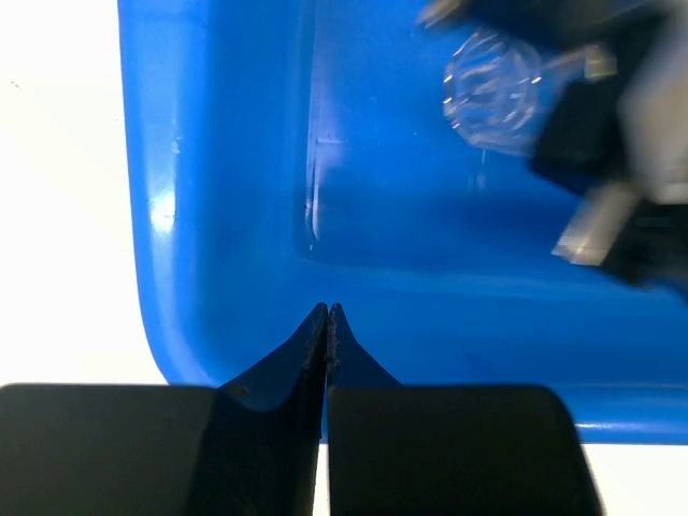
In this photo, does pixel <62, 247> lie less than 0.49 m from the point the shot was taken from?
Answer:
Yep.
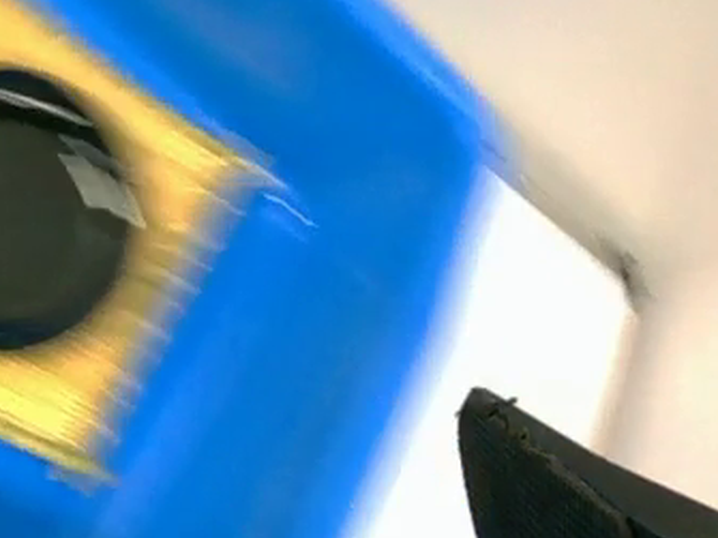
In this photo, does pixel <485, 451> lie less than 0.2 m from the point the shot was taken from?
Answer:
Yep.
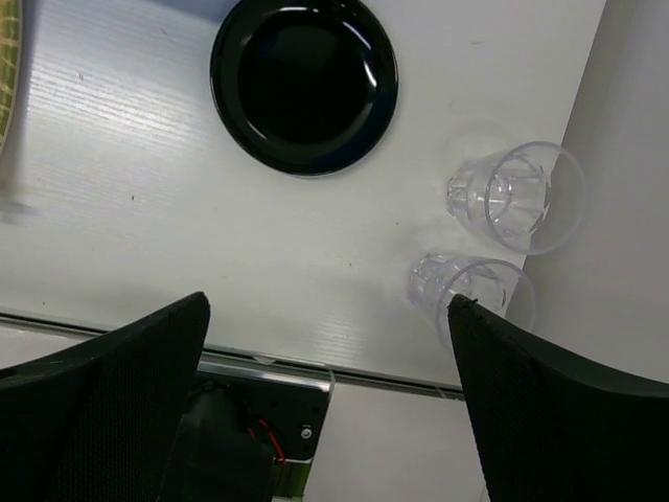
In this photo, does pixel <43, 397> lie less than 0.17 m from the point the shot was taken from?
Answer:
Yep.
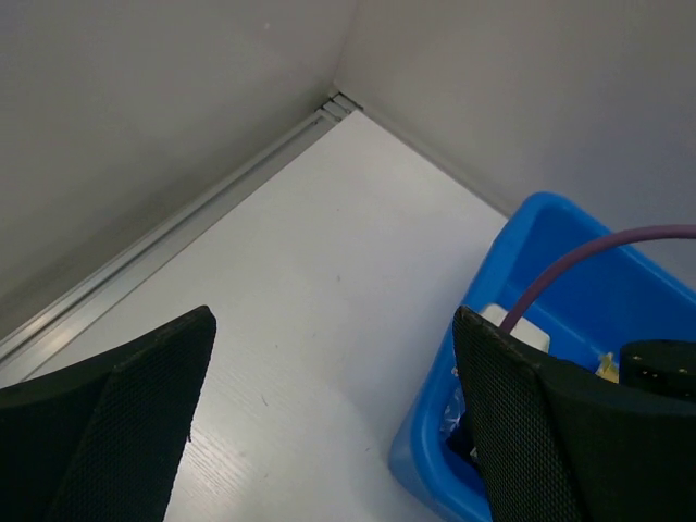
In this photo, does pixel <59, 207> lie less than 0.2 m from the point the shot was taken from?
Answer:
Nope.
